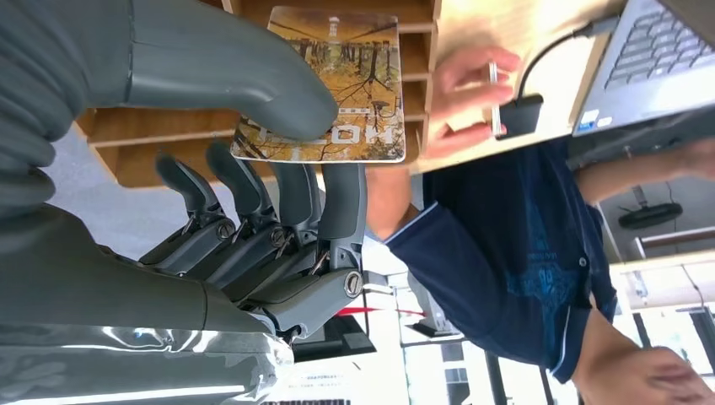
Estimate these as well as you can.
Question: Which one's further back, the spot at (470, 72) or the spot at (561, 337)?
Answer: The spot at (561, 337)

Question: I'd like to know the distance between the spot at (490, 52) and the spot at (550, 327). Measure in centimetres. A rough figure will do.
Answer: 35cm

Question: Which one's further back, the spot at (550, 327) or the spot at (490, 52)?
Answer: The spot at (550, 327)

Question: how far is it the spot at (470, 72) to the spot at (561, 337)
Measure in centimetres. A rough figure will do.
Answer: 36cm

